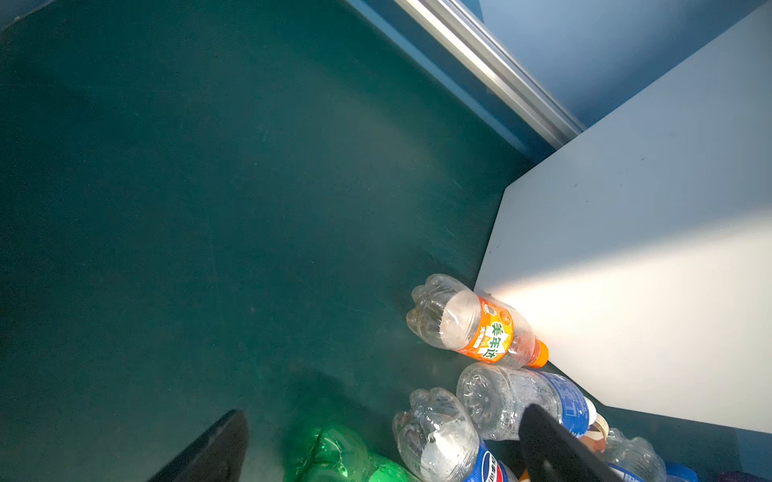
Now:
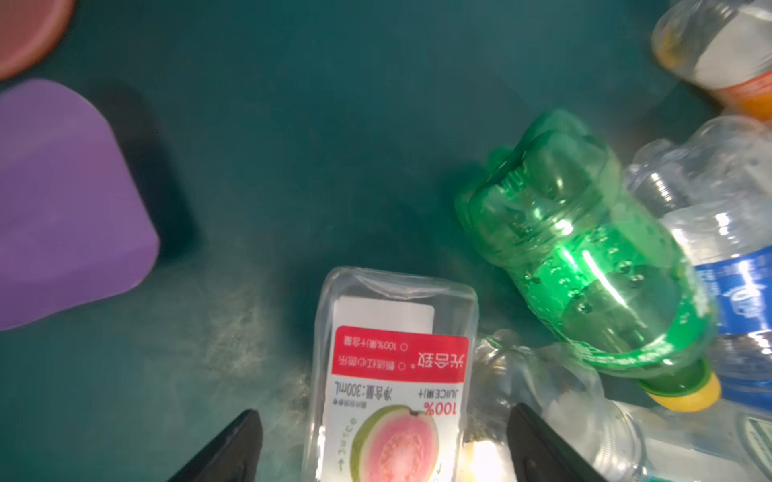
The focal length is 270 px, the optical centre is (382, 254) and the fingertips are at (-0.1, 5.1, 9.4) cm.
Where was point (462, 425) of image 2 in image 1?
out of view
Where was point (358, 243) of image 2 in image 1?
out of view
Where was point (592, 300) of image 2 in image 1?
out of view
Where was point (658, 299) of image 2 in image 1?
out of view
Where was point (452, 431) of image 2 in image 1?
out of view
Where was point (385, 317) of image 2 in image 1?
out of view
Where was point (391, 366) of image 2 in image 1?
out of view
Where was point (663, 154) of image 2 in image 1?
[416, 408]
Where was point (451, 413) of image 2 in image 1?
out of view
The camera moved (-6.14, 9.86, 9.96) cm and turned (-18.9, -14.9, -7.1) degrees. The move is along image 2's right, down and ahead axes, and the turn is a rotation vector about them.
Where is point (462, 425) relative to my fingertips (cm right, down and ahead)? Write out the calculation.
Same point in image 1: out of view, so can't triangulate
Estimated depth ≈ 10.9 cm
Right of the camera ≈ 3.3 cm
Down from the camera ≈ 6.4 cm
Offset = (right, down, depth) − fingertips = (3.3, 6.4, 10.9) − (-0.1, 5.1, 9.4) = (3.4, 1.3, 1.5) cm
If I closed now, would that point be between the fingertips? no
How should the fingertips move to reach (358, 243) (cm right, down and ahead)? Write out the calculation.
Same point in image 1: out of view, so can't triangulate
Estimated depth ≈ 13.8 cm
Right of the camera = (x − centre x) × depth / focal length = (358 − 382) × 13.8 / 270 = -1.2 cm
Down from the camera = (y − centre y) × depth / focal length = (243 − 254) × 13.8 / 270 = -0.6 cm
Offset = (right, down, depth) − fingertips = (-1.2, -0.6, 13.8) − (-0.1, 5.1, 9.4) = (-1.1, -5.7, 4.4) cm
If I closed now, would that point be between the fingertips? no
